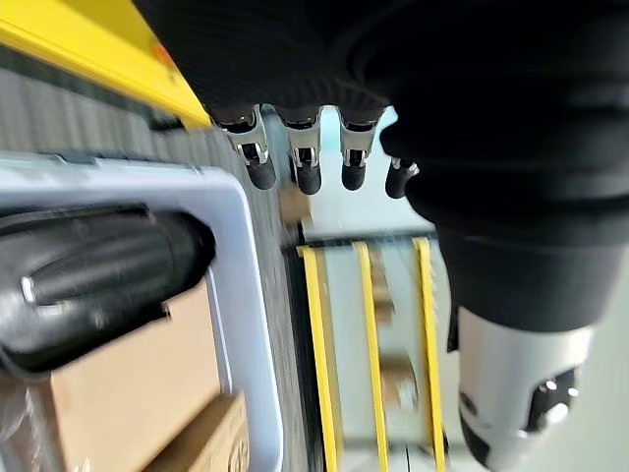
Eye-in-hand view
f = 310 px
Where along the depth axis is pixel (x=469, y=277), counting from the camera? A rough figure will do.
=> about 6 centimetres
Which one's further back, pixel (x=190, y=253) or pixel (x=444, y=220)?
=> pixel (x=190, y=253)
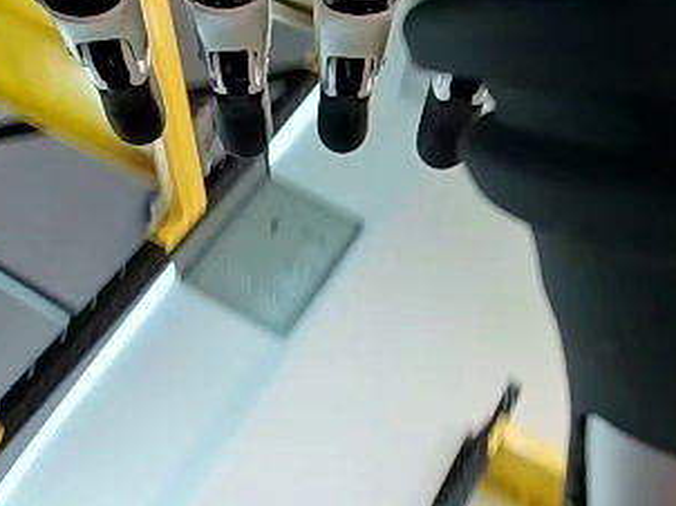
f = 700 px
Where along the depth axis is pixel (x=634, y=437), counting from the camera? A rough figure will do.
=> about 7 centimetres
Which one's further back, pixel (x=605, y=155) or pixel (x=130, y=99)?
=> pixel (x=130, y=99)
